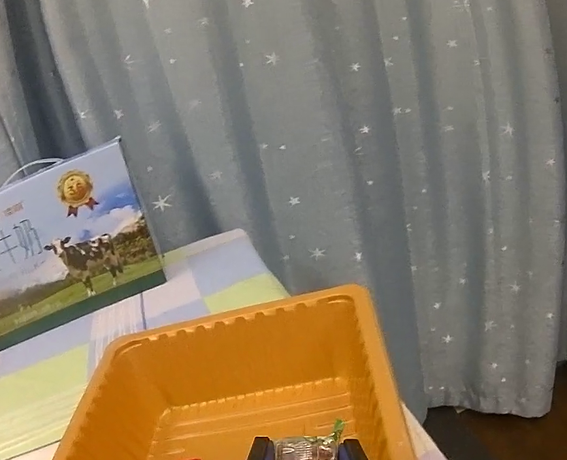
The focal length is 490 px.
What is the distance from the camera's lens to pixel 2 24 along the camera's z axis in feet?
2.108

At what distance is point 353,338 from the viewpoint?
1.124ft

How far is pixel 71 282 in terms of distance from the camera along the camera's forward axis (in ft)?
1.995

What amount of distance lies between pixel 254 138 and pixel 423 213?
0.420 m

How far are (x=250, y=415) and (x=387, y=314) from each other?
76.0 centimetres

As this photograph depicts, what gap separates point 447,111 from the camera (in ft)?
3.160

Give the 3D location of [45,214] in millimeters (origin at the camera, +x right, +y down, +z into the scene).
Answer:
(-306, -32, 582)

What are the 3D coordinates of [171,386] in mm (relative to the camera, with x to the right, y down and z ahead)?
(-93, 125, 377)

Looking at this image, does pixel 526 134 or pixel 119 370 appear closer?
pixel 119 370

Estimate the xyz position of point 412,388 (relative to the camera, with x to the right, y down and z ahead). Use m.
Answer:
(0.333, 0.401, 1.178)

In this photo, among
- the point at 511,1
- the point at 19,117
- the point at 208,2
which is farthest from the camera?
the point at 511,1

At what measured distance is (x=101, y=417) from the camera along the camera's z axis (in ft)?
1.012

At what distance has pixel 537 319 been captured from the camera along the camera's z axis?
1046 mm

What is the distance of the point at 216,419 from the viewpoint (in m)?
0.357

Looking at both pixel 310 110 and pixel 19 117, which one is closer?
pixel 19 117

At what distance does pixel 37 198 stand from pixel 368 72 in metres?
0.633

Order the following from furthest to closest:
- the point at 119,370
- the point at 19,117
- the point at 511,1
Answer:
1. the point at 511,1
2. the point at 19,117
3. the point at 119,370

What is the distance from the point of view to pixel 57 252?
59.6 cm

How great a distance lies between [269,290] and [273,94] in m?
0.417

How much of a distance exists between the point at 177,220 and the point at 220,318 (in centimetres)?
49.2

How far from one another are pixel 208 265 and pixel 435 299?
66.5 cm

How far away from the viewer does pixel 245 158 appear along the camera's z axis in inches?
33.57
